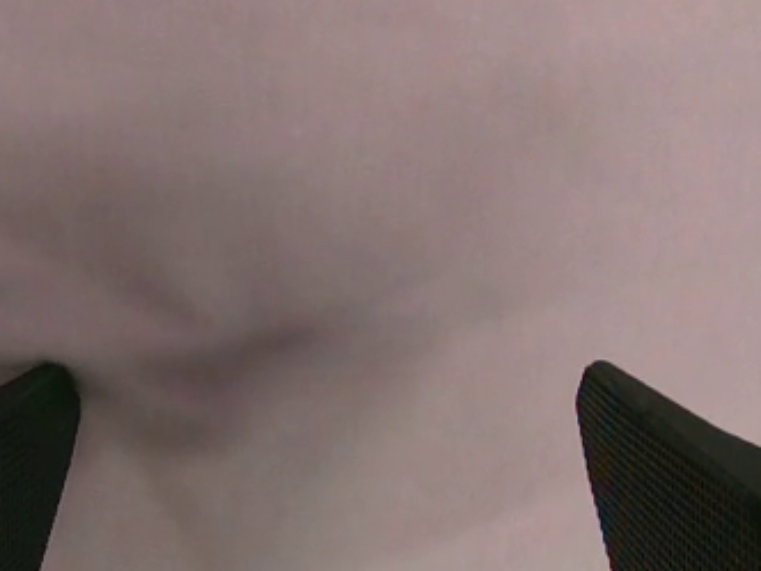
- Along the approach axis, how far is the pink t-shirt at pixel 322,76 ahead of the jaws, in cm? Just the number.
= 4.3
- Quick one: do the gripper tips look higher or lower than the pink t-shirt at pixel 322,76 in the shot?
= lower
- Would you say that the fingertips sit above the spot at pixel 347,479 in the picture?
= yes
